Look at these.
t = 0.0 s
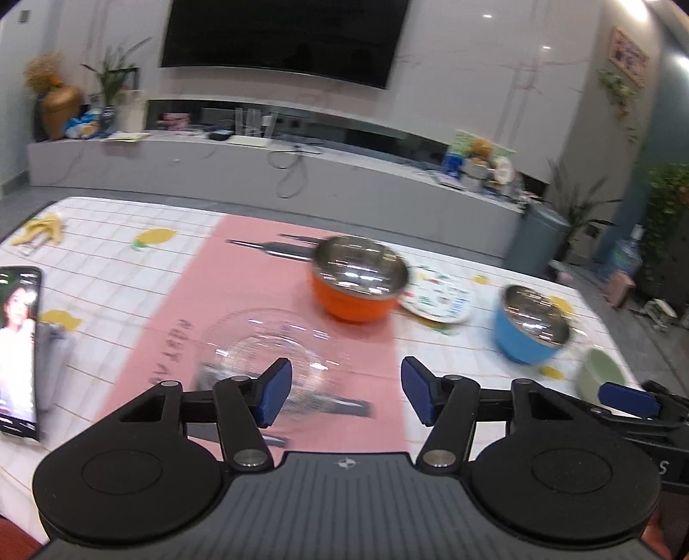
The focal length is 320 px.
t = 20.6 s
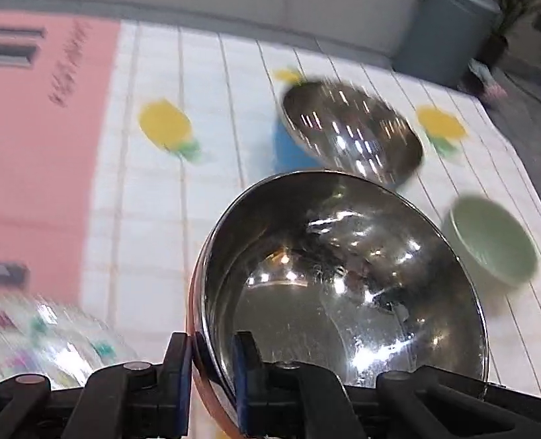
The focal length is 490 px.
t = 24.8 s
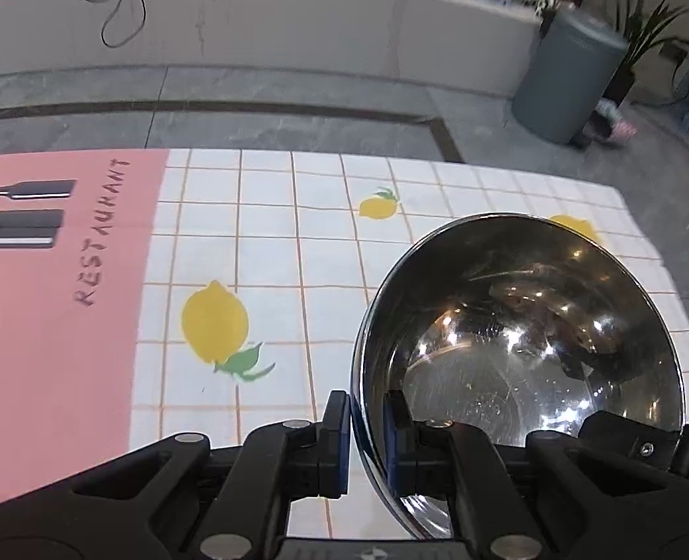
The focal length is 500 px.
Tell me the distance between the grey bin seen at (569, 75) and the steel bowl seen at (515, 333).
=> 131.0 cm.
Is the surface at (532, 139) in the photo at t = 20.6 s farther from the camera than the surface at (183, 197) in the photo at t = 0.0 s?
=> Yes.
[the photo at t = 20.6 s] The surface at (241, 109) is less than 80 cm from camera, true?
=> Yes.
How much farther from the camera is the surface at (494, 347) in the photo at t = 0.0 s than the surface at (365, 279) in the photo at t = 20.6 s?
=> 20.5 cm.
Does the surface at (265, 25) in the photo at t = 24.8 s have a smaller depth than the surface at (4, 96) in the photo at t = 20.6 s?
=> No.
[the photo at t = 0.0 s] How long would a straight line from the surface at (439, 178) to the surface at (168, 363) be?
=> 154.9 cm.
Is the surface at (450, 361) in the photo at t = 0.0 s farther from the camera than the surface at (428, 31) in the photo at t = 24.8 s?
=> No.
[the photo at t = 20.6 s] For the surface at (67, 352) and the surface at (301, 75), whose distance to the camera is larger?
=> The surface at (301, 75).
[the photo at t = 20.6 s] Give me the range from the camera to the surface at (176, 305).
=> 30.2 cm.
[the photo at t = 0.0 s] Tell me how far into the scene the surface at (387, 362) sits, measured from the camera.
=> 35.1 cm.
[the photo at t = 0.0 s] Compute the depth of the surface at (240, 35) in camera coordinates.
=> 111.4 cm.
